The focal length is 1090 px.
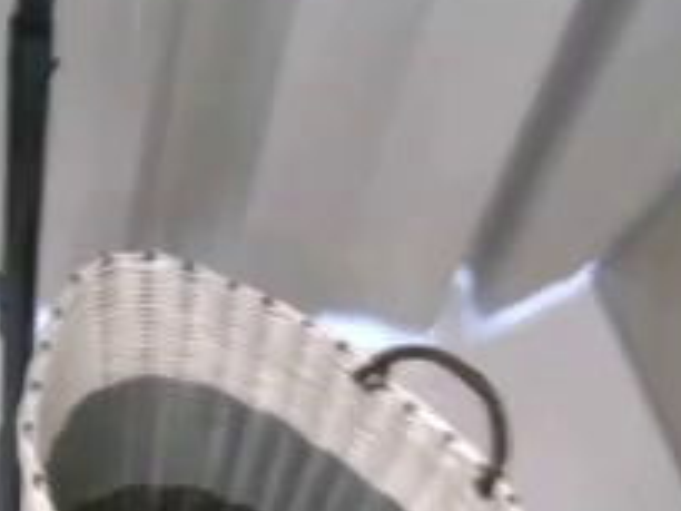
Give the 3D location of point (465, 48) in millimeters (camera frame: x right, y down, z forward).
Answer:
(135, -224, 1206)

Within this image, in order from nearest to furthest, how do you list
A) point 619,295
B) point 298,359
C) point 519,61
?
point 298,359, point 519,61, point 619,295

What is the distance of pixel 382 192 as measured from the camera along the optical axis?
4.386 feet

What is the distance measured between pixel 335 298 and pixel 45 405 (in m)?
0.682

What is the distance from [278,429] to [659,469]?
0.726 metres

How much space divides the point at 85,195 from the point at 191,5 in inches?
10.08

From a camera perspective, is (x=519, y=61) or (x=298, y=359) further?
(x=519, y=61)

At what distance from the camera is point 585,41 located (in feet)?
4.259

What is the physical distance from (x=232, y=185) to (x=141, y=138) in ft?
0.448

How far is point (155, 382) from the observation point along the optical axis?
0.982m

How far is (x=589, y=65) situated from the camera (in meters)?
1.322

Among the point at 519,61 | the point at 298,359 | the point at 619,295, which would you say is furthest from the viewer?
the point at 619,295

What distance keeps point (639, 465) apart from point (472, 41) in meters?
0.661

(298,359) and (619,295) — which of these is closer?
(298,359)

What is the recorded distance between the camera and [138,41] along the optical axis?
3.566ft

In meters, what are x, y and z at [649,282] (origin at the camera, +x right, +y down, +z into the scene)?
(0.456, 0.042, 1.612)

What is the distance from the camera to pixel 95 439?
3.134 feet

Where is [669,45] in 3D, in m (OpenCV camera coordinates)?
(0.391, -0.248, 1.322)

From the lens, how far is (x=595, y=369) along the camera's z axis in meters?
1.572

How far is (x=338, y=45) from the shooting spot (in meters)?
1.158

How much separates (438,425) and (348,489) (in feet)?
0.561

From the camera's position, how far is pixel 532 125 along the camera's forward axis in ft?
4.556
